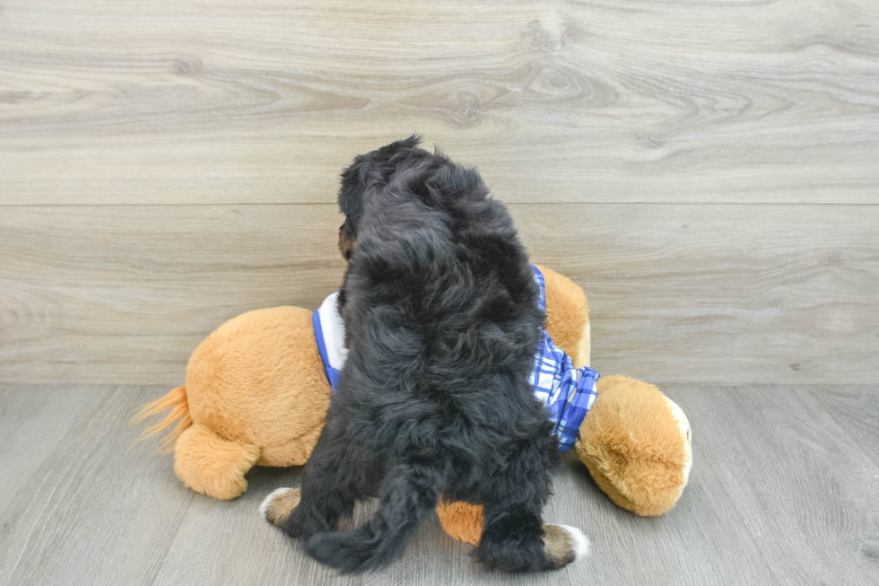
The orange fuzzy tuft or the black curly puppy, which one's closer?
black curly puppy

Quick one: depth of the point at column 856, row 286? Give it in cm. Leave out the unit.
73.2

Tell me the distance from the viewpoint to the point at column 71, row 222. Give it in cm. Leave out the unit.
69.7

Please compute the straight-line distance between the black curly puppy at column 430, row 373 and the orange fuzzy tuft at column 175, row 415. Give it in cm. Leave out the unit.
28.0

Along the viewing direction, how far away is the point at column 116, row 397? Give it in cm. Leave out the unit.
74.1

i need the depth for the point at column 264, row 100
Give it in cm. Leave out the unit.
65.6

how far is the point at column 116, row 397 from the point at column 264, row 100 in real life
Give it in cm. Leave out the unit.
32.6

